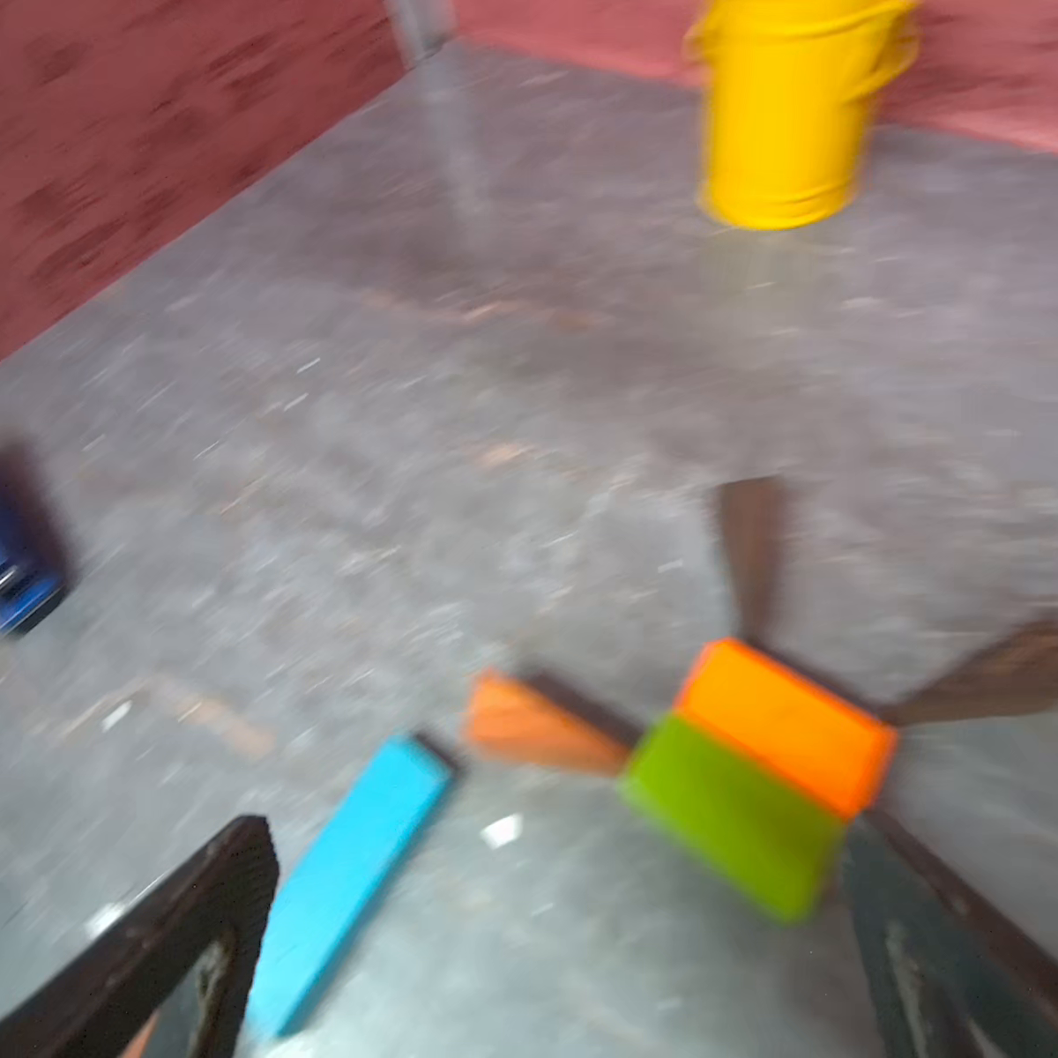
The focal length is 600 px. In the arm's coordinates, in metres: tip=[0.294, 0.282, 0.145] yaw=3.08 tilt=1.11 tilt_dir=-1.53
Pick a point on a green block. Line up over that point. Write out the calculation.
Green block: at (744, 821)
Where the gripper would land: (630, 925)
Gap right in the image ≈ 0.040 m
Gap up in the image ≈ 0.023 m
Image right, in the arm's axes = (cos(yaw), sin(yaw)) = (cos(3.08), sin(3.08)) = (-0.998, 0.062)
Image up, in the arm's axes = (-sin(yaw), cos(yaw)) = (-0.062, -0.998)
Move = gap right * image right + gap up * image up = 0.040 * (-0.998, 0.062) + 0.023 * (-0.062, -0.998) = (-0.041, -0.020) m
Target = tip + move = (0.294, 0.282) + (-0.041, -0.020) = (0.253, 0.262) m
Distance to move = sqrt((-0.041)^2 + (-0.020)^2) = 0.046 m
Already lined up (within 0.02 m)? 0.046 >= 0.02, so no
